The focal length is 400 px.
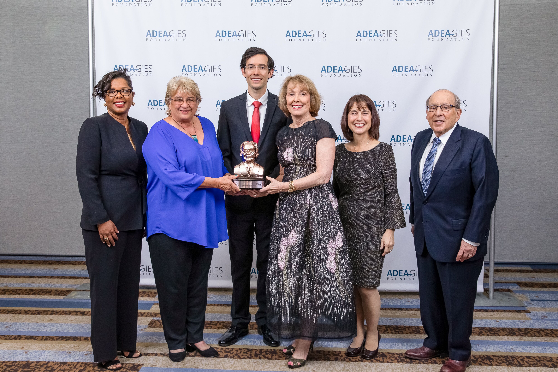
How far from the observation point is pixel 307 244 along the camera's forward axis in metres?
2.30

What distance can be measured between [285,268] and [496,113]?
2.36 m

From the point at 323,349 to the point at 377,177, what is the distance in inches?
46.3

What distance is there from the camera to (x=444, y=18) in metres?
3.40

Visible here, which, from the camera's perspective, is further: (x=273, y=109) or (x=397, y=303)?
(x=397, y=303)

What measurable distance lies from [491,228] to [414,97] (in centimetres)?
132

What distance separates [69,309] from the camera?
3.28 metres

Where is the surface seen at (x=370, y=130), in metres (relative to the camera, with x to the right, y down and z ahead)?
(0.55, -0.34, 2.41)

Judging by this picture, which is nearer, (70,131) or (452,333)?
(452,333)

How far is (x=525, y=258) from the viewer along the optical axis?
4457 millimetres

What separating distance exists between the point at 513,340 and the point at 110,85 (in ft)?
10.1

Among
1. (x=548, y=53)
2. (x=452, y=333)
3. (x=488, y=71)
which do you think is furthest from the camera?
(x=548, y=53)

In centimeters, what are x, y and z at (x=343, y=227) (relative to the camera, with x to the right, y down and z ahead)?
(38, 25, 239)

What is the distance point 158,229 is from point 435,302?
171 centimetres

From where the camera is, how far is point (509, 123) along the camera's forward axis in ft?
14.1

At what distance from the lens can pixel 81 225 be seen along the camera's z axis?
2309mm

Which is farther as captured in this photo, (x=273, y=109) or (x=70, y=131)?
(x=70, y=131)

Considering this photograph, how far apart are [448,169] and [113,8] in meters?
3.08

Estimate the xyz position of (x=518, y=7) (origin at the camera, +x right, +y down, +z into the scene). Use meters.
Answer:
(2.50, -1.87, 4.21)

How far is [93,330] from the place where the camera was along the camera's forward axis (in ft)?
7.59

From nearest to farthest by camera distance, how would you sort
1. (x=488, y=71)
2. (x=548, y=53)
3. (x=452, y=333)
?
1. (x=452, y=333)
2. (x=488, y=71)
3. (x=548, y=53)

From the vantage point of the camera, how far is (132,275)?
246 centimetres

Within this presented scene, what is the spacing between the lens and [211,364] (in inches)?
95.2
